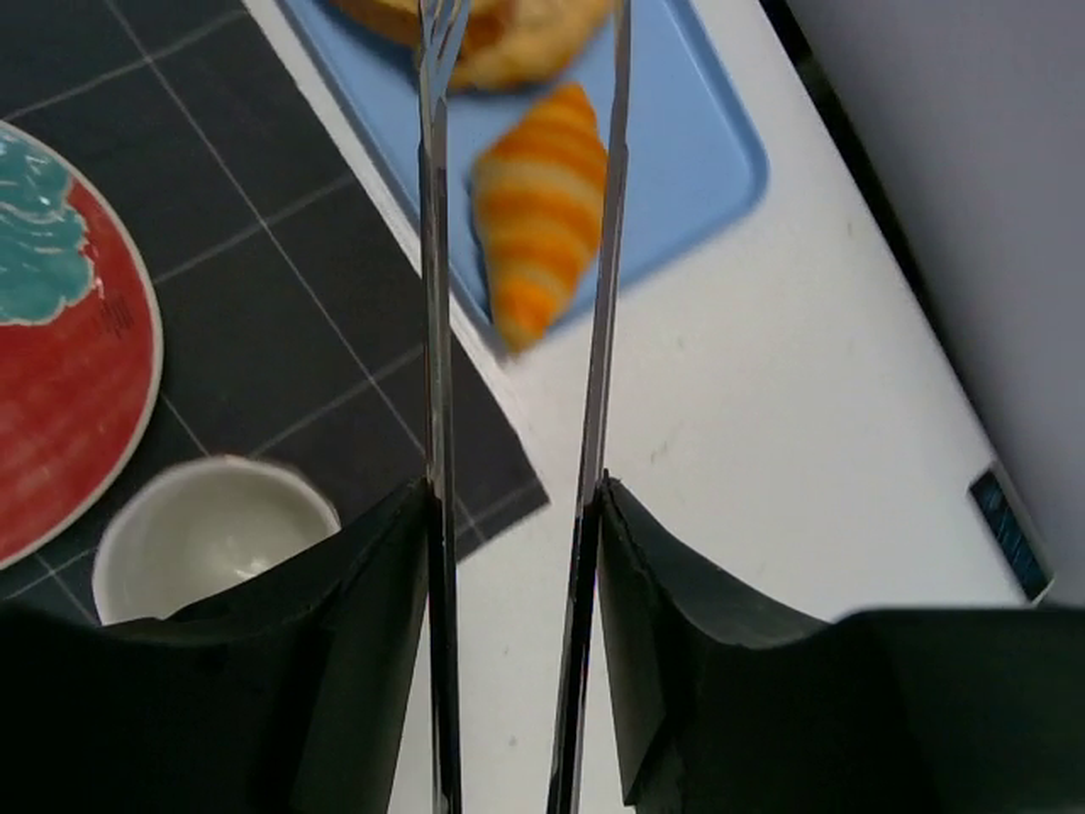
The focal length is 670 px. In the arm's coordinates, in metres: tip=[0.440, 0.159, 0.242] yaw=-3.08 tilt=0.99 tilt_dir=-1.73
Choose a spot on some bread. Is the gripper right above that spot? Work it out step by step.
Bread: at (548, 33)
Going straight down, the gripper lands at: (402, 474)
Gap right in the image ≈ 0.064 m
Gap up in the image ≈ 0.233 m
Image right, in the arm's axes = (cos(yaw), sin(yaw)) = (cos(-3.08), sin(-3.08)) = (-0.998, -0.062)
Image up, in the arm's axes = (-sin(yaw), cos(yaw)) = (0.062, -0.998)
Move = gap right · image right + gap up · image up = 0.064 · (-0.998, -0.062) + 0.233 · (0.062, -0.998) = (-0.049, -0.237) m
New position = tip + move = (0.440, 0.159) + (-0.049, -0.237) = (0.391, -0.078) m
Length of the move = √((-0.049)² + (-0.237)²) = 0.242 m
Lined up (within 0.02 m)? 0.242 ≥ 0.02, so no
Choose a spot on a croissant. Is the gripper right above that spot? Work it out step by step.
Croissant: at (539, 178)
Going straight down, the gripper lands at: (402, 474)
Gap right in the image ≈ 0.058 m
Gap up in the image ≈ 0.150 m
Image right, in the arm's axes = (cos(yaw), sin(yaw)) = (cos(-3.08), sin(-3.08)) = (-0.998, -0.062)
Image up, in the arm's axes = (-sin(yaw), cos(yaw)) = (0.062, -0.998)
Move = gap right · image right + gap up · image up = 0.058 · (-0.998, -0.062) + 0.150 · (0.062, -0.998) = (-0.049, -0.153) m
New position = tip + move = (0.440, 0.159) + (-0.049, -0.153) = (0.391, 0.006) m
Length of the move = √((-0.049)² + (-0.153)²) = 0.161 m
Lined up (within 0.02 m)? 0.161 ≥ 0.02, so no
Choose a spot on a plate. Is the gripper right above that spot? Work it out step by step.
Plate: at (80, 323)
Going straight down, the gripper lands at: (402, 474)
Gap right in the image ≈ -0.151 m
Gap up in the image ≈ 0.070 m
Image right, in the arm's axes = (cos(yaw), sin(yaw)) = (cos(-3.08), sin(-3.08)) = (-0.998, -0.062)
Image up, in the arm's axes = (-sin(yaw), cos(yaw)) = (0.062, -0.998)
Move = gap right · image right + gap up · image up = -0.151 · (-0.998, -0.062) + 0.070 · (0.062, -0.998) = (0.155, -0.060) m
New position = tip + move = (0.440, 0.159) + (0.155, -0.060) = (0.595, 0.099) m
Length of the move = √(0.155² + (-0.060)²) = 0.166 m
Lined up (within 0.02 m)? 0.166 ≥ 0.02, so no
